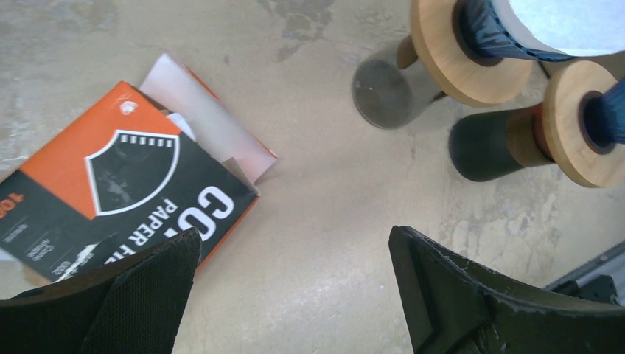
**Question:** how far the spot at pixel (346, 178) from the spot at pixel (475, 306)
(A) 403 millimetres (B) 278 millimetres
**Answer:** B

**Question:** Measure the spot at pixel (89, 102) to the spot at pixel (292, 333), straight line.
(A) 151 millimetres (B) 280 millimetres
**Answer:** B

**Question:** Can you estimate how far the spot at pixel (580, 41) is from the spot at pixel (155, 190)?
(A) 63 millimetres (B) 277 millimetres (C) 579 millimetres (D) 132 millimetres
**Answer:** B

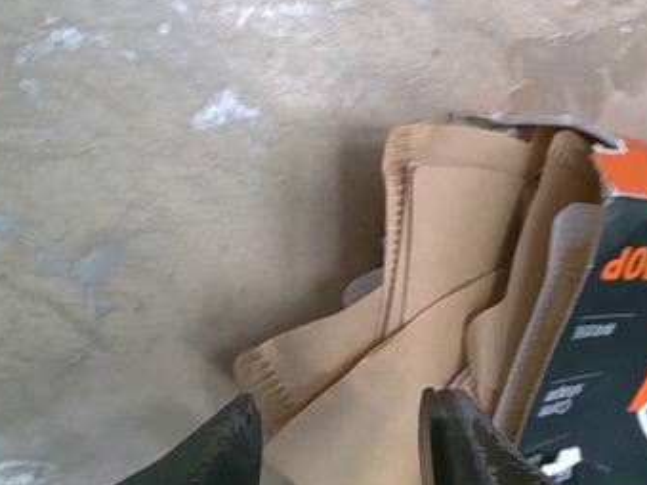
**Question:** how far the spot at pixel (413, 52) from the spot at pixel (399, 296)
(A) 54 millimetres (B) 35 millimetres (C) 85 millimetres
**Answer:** A

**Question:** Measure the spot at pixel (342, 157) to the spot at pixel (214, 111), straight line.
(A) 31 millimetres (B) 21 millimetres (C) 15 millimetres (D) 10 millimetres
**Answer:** A

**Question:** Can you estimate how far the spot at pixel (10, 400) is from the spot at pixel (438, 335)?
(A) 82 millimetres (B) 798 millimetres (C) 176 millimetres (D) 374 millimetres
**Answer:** A

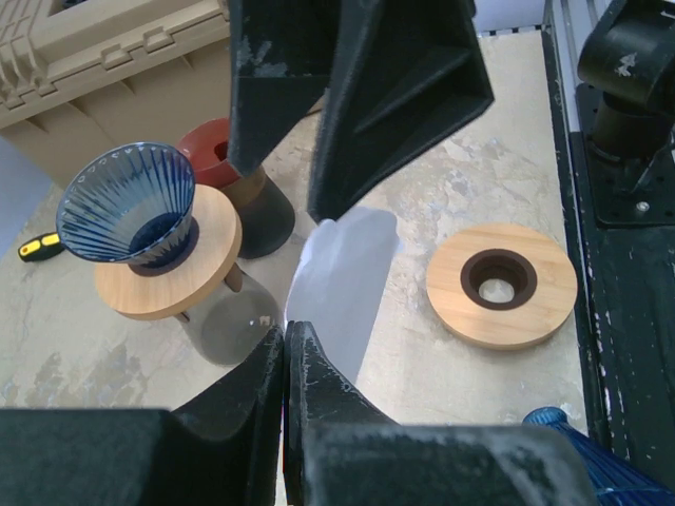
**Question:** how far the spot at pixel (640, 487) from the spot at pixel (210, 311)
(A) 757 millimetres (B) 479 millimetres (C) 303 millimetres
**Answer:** C

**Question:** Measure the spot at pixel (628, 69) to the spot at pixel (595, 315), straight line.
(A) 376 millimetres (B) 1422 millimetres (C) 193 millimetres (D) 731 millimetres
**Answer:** C

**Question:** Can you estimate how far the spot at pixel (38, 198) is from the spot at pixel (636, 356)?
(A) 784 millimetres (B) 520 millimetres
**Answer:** A

